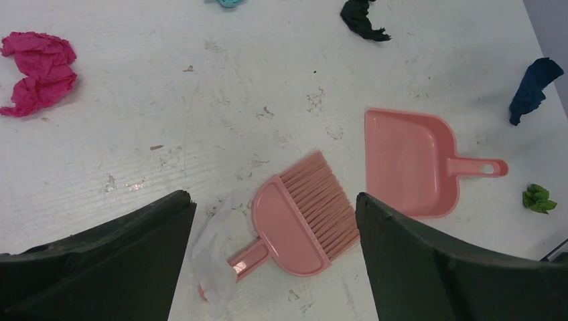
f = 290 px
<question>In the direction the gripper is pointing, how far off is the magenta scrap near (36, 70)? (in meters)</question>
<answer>Estimated 0.141 meters.</answer>
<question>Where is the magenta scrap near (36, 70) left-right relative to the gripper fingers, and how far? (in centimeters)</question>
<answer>Estimate: 21.5 centimeters left.</answer>
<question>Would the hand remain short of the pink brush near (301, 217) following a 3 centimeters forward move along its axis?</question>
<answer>Yep</answer>
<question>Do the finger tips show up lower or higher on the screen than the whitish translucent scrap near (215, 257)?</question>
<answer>The finger tips are higher in the image.</answer>
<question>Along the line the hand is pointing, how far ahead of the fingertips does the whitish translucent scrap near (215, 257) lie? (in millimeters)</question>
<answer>Estimated 32 millimeters.</answer>
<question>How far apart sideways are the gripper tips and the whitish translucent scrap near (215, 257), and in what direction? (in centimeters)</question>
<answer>Maybe 6.4 centimeters left.</answer>
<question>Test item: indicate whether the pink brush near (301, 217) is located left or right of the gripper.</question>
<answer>For the pink brush near (301, 217), it's right.</answer>
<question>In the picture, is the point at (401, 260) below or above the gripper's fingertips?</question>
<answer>The point at (401, 260) appears below the gripper's fingertips in the picture.</answer>
